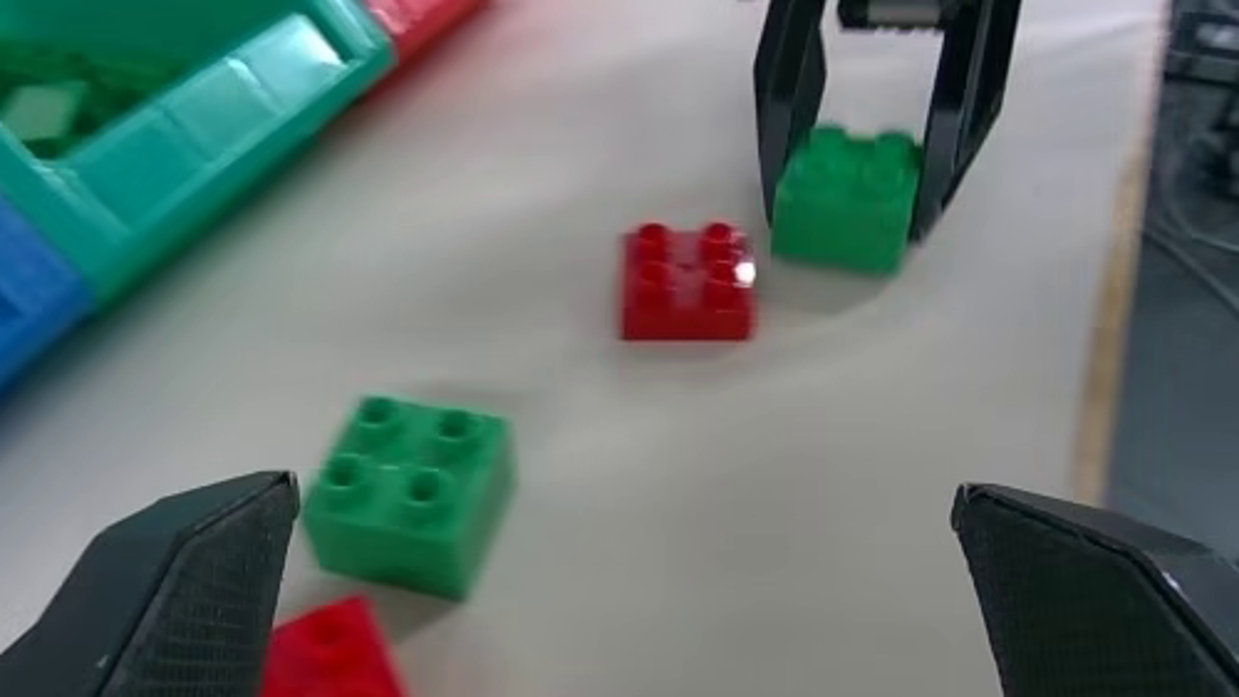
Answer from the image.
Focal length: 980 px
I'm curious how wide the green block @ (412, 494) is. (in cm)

About 3.6 centimetres.

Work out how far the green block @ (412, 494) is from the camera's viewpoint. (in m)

About 0.184 metres.

